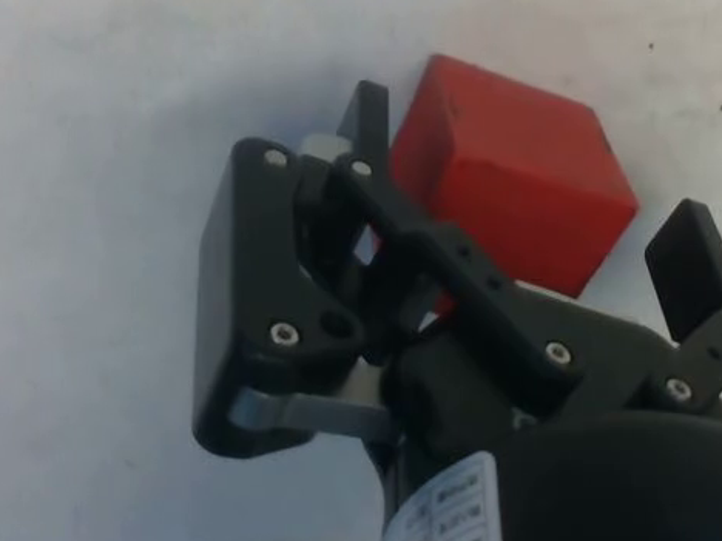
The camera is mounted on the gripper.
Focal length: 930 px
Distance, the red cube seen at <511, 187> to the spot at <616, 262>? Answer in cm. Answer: 9.9 centimetres
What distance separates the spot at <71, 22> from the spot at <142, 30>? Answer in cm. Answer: 1.7 centimetres
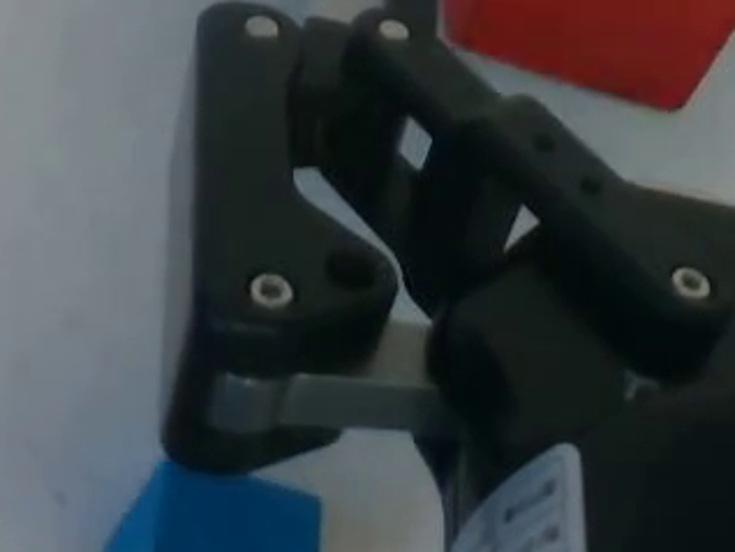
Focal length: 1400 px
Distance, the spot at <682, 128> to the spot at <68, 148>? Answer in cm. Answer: 14.5 centimetres
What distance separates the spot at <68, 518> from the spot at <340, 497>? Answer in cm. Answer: 7.9 centimetres
